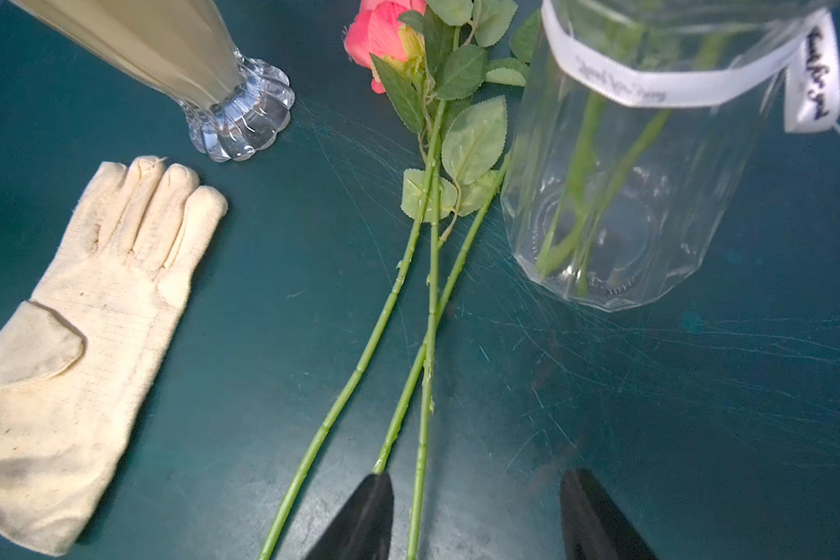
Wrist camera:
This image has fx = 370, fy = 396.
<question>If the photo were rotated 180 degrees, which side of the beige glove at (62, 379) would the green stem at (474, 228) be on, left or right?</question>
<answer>Left</answer>
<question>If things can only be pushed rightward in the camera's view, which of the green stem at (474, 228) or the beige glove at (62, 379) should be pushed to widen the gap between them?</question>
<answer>The green stem</answer>
